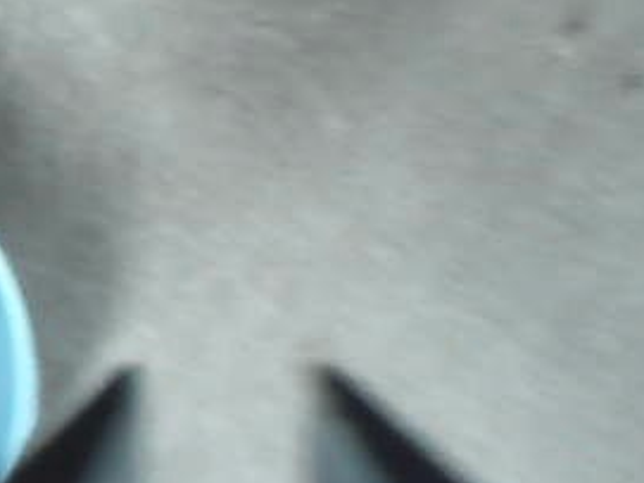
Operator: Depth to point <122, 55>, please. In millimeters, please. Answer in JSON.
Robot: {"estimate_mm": 256}
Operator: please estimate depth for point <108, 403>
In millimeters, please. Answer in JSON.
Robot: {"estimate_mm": 116}
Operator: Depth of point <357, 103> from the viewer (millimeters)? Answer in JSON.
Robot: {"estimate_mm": 278}
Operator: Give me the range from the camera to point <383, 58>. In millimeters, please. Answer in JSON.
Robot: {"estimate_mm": 279}
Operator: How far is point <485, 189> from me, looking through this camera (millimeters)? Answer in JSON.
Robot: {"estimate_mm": 294}
